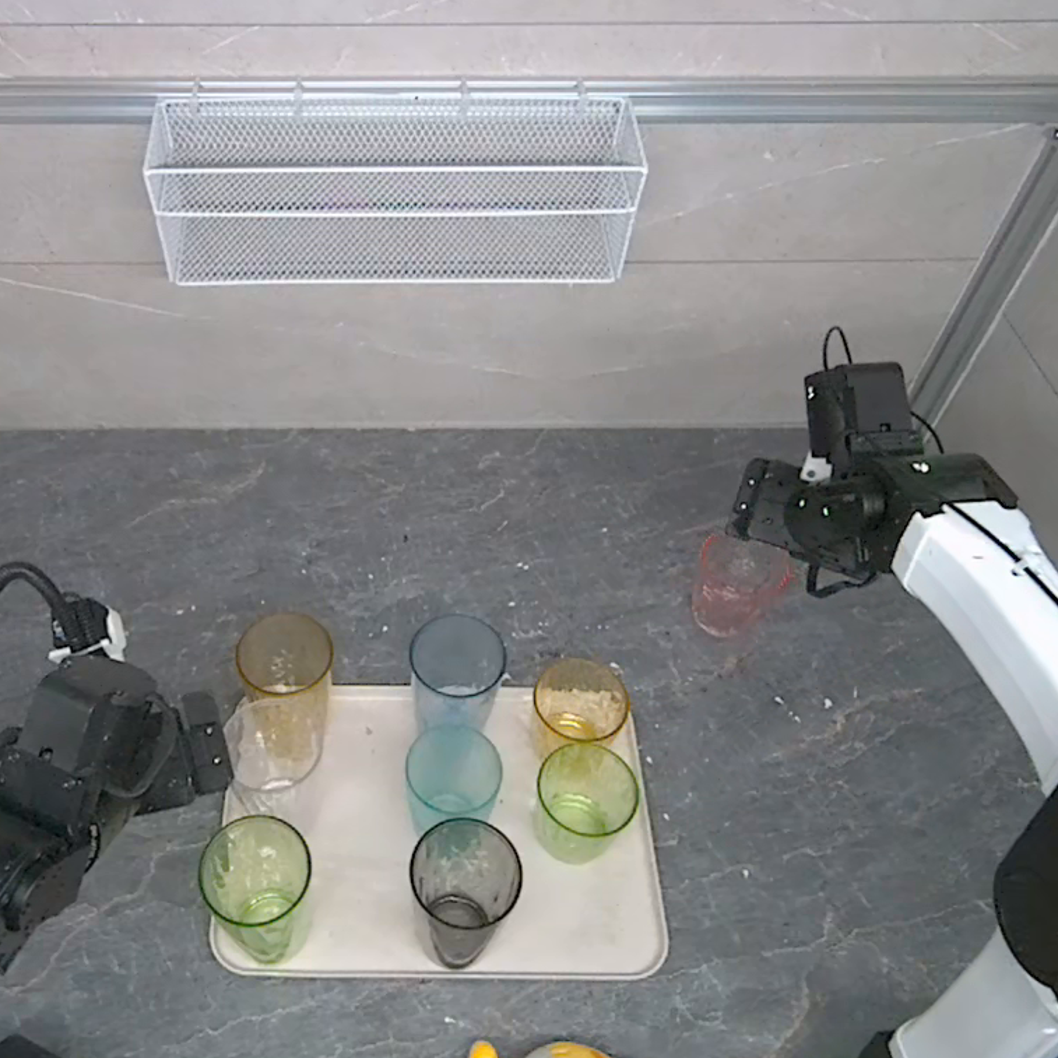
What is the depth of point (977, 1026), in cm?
58.1
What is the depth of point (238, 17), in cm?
89.8
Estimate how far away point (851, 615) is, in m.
1.07
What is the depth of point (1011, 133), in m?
0.98
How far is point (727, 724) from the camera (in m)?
0.99
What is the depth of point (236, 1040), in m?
0.81
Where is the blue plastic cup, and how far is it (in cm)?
(460, 656), 90.3 cm
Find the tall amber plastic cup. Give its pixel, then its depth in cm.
(276, 647), 87.4 cm
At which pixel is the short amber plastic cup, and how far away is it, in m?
(577, 703), 0.971 m
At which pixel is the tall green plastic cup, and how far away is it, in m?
(255, 888), 0.851 m
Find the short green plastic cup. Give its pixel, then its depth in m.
(583, 791), 0.919 m
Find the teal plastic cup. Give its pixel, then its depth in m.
(450, 770), 0.917 m
